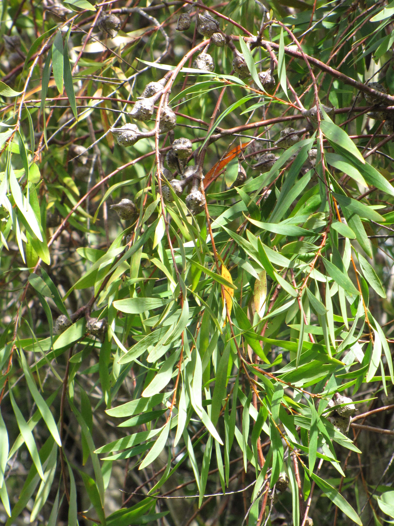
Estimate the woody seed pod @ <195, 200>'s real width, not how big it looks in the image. Looks like 15 millimetres.
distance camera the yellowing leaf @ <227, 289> Maybe 512 millimetres.
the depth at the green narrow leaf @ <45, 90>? The green narrow leaf @ <45, 90> sits about 518 millimetres away.
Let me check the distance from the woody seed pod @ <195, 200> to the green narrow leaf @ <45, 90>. Best guess: 146 millimetres.
